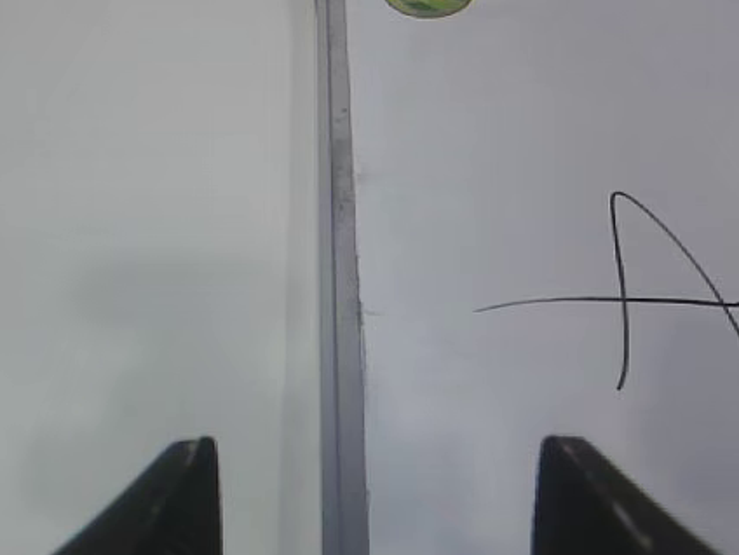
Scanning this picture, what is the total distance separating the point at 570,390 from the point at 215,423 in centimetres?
15.5

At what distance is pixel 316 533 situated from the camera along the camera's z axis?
335mm

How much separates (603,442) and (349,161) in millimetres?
202

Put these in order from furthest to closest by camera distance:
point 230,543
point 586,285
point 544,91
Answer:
point 544,91 > point 586,285 > point 230,543

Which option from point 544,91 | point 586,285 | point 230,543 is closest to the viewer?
point 230,543

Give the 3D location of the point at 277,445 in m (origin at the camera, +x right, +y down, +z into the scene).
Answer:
(-0.038, 0.070, 0.359)

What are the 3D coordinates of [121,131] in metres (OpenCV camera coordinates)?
(-0.140, -0.082, 0.483)

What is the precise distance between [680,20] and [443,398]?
0.335m

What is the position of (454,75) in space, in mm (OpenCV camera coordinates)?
(51, -122, 521)

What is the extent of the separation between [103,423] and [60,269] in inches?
3.64

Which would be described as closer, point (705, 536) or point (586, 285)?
point (705, 536)

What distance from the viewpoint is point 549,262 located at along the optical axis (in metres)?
0.426

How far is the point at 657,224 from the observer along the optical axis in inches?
17.48

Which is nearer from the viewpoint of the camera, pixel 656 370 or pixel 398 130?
pixel 656 370

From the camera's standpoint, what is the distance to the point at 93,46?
0.534m

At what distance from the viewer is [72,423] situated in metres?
0.363

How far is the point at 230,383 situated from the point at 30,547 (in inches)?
3.98

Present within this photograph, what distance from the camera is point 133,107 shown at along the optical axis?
498mm

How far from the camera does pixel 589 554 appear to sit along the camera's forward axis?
95 mm

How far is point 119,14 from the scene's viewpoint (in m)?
0.556

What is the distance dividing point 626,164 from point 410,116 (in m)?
0.123

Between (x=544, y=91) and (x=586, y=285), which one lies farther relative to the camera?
(x=544, y=91)

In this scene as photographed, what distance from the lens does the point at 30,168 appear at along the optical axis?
463 millimetres
